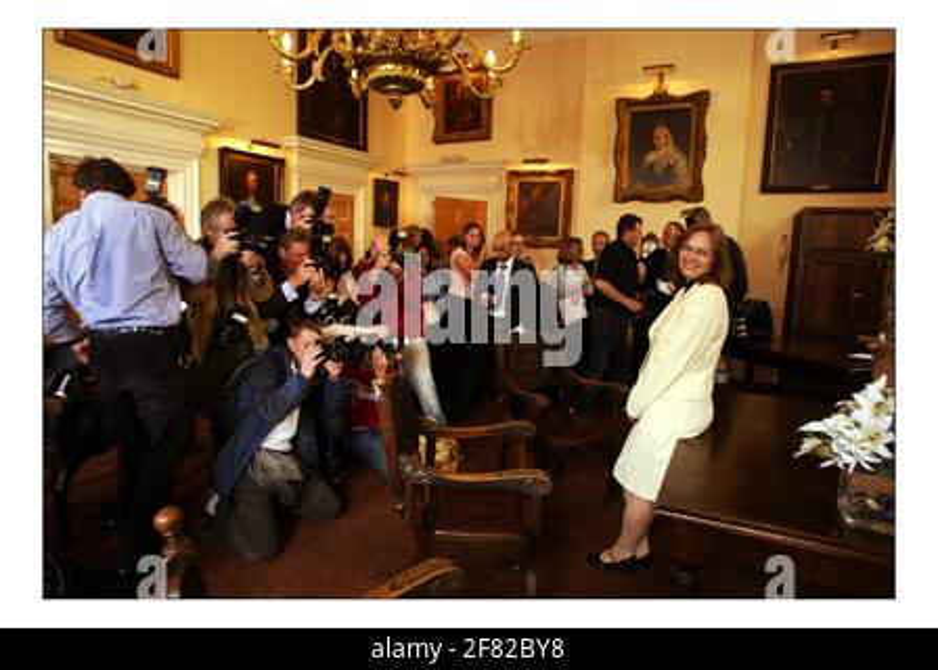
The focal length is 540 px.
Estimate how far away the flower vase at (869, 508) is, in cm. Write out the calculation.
Opposite edges: (866, 472), (866, 531)
Actual size ≈ 13.6 cm
Apparent size = 531 - 472 = 59 px
Depth = focal length × actual size / apparent size = 540 × 13.6 / 59 = 124.5 cm
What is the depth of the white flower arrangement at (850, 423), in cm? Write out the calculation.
Opposite edges: (793, 456), (894, 393)
Actual size ≈ 26.6 cm
Apparent size = √((894 - 793)² + (456 - 393)²) = 119 px
Depth = focal length × actual size / apparent size = 540 × 26.6 / 119 = 120.7 cm
